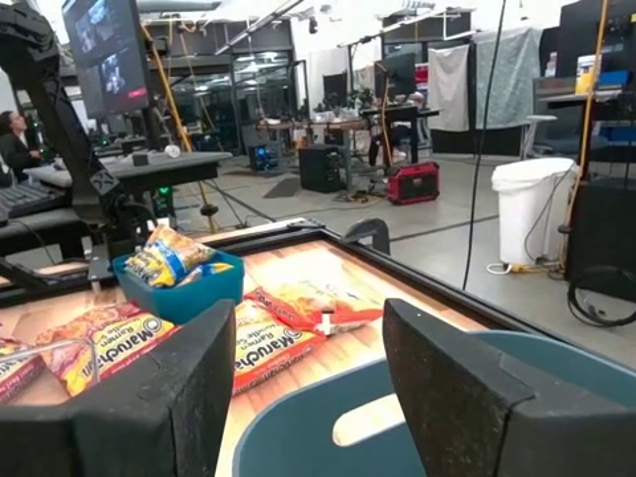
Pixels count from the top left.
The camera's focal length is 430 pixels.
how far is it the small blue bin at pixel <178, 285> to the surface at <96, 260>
27.5 centimetres
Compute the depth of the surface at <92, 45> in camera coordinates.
122.1 centimetres
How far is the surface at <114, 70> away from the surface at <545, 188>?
229.3 centimetres
